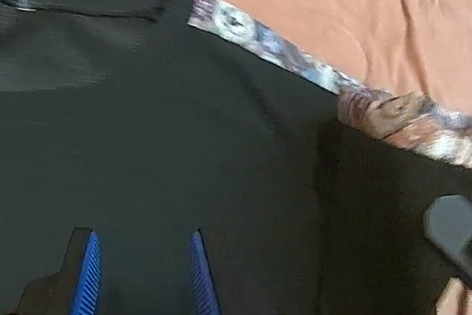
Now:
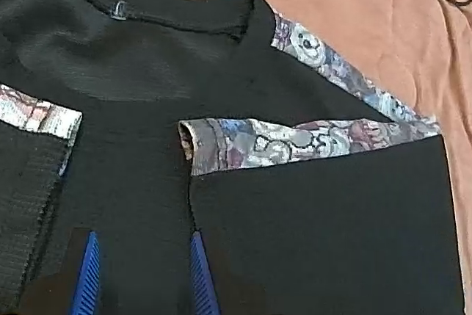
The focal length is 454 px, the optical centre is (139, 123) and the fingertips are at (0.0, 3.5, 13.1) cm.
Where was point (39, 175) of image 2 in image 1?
out of view
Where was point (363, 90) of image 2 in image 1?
[300, 65]
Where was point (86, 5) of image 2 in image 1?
out of view
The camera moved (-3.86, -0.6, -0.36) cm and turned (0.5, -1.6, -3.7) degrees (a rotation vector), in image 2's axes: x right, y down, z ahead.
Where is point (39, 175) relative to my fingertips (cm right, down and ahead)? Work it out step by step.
In image 1: out of view, so can't triangulate
Estimated depth ≈ 17.6 cm
Right of the camera = (x - centre x) * depth / focal length = (39 - 139) * 17.6 / 454 = -3.9 cm
Down from the camera = (y - centre y) * depth / focal length = (175 - 123) * 17.6 / 454 = 2.0 cm
Offset = (right, down, depth) - fingertips = (-3.9, 2.0, 17.6) - (0.0, 3.5, 13.1) = (-3.9, -1.5, 4.5) cm
Between the fingers? no
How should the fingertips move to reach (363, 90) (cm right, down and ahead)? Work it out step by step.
In image 1: (300, 65)
Lens distortion: too large to triangulate
Estimated depth ≈ 29.3 cm
Right of the camera ≈ 15.9 cm
Down from the camera ≈ -2.3 cm
Offset = (right, down, depth) - fingertips = (15.9, -2.3, 29.3) - (0.0, 3.5, 13.1) = (15.9, -5.8, 16.2) cm
Between the fingers? no
